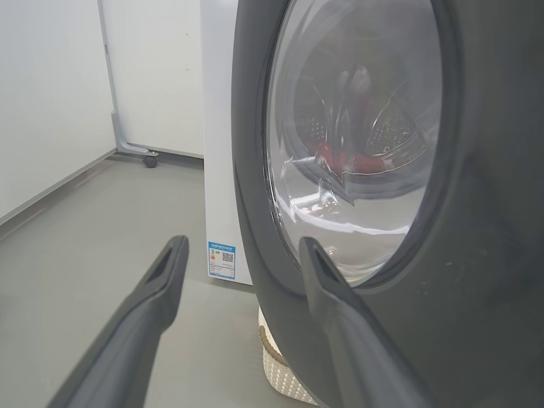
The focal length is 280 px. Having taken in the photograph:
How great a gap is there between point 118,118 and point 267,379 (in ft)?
3.490

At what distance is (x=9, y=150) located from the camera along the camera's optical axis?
0.657 meters

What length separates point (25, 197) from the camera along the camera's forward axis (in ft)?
2.413

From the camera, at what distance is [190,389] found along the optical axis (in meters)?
0.463

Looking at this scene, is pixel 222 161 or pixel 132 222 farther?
pixel 132 222

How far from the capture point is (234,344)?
1.789ft

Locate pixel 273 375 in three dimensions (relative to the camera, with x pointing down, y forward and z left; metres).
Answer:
(0.271, 0.435, -0.002)

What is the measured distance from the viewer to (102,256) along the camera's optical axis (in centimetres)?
69.5

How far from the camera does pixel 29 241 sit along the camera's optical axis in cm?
70.1

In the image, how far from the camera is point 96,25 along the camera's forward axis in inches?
33.48

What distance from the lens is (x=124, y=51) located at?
3.001ft

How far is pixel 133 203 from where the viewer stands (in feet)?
2.996

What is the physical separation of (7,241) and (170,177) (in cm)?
55.5

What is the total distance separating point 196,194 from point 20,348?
2.090 feet

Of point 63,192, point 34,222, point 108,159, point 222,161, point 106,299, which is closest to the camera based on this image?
point 222,161

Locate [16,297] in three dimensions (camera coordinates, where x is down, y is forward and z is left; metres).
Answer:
(0.210, 0.553, 0.565)

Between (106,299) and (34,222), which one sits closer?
(106,299)

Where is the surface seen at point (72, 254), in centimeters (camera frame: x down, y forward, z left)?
(13.7, 68.5, 52.8)

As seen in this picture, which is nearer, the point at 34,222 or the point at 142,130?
the point at 34,222

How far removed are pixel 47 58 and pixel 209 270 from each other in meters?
0.761

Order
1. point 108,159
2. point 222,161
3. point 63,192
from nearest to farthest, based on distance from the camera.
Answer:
point 222,161
point 63,192
point 108,159

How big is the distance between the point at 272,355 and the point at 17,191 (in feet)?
2.692

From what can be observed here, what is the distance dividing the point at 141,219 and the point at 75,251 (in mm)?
205
